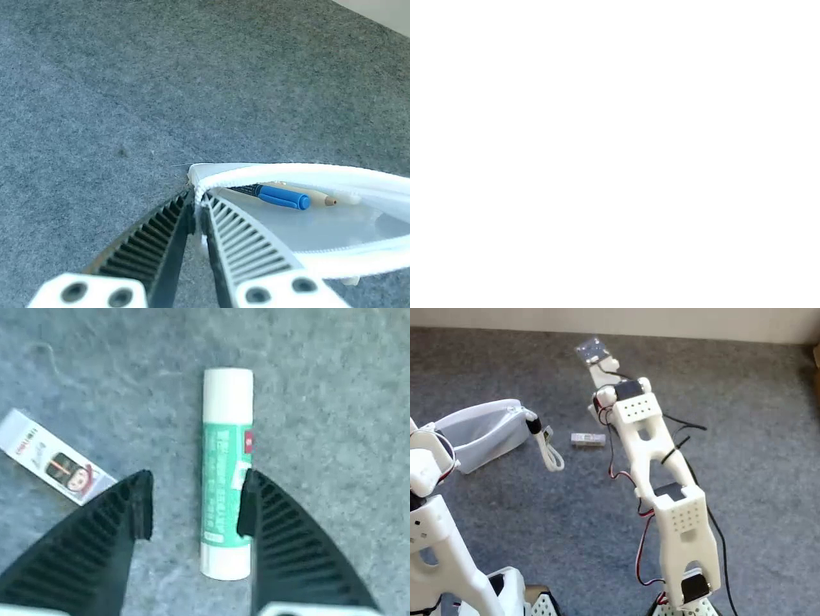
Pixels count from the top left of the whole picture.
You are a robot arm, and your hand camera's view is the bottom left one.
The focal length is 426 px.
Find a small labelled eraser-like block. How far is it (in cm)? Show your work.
Position in the image: (53, 457)
Opposite edges: (40, 476), (64, 443)
Span in the image = √((64 − 40)² + (476 − 443)²) = 41 px
True span ≈ 1.5 cm
Distance from the camera = focal length × true span ÷ span in the image = 426 × 1.5 ÷ 41 = 15.6 cm
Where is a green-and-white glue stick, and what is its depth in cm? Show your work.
Position in the image: (225, 471)
Opposite edges: (225, 580), (229, 368)
Span in the image = √((229 − 225)² + (580 − 368)²) = 212 px
True span ≈ 8.5 cm
Distance from the camera = focal length × true span ÷ span in the image = 426 × 8.5 ÷ 212 = 17.1 cm
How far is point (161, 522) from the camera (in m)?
0.18
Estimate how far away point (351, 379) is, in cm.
19.0
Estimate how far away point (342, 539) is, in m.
0.19
